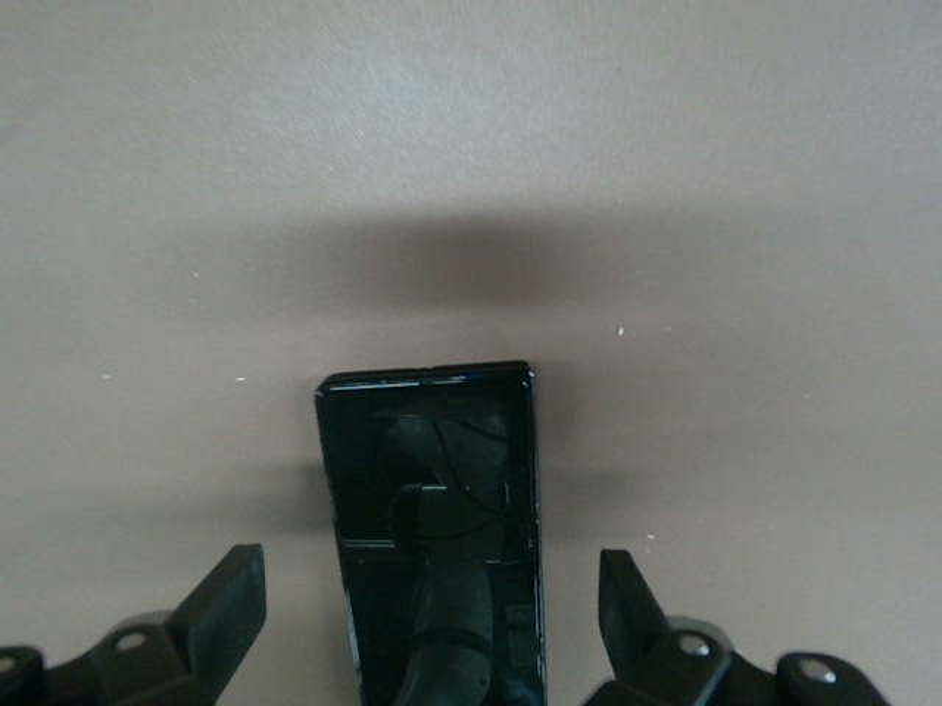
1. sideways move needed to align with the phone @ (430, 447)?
The horizontal offset in the image from the tool tip to the phone is 3mm left.
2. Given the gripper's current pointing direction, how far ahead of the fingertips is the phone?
Counting only the direction the gripper points, the phone is ahead of the jaw tips by 24mm.
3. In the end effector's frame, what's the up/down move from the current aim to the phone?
Relative to where the jaws point in the wrist view, the phone is 27mm up.
